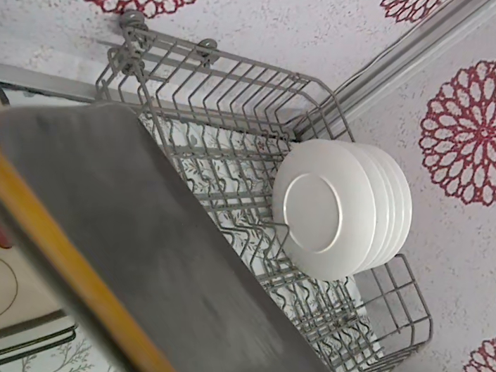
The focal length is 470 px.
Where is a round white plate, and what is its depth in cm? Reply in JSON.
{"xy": [323, 188], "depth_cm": 61.9}
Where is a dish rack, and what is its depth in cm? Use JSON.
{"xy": [229, 109], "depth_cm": 74.7}
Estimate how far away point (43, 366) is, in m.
0.408
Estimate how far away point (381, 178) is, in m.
0.610
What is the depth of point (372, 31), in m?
0.737
